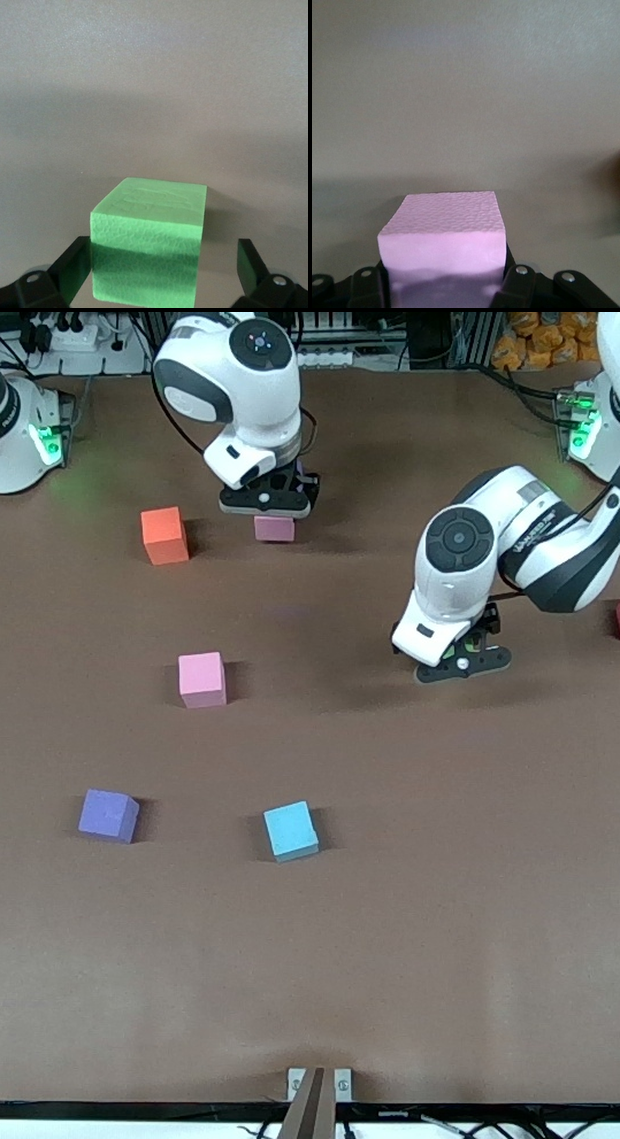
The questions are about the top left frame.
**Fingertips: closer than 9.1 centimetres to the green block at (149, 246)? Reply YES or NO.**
YES

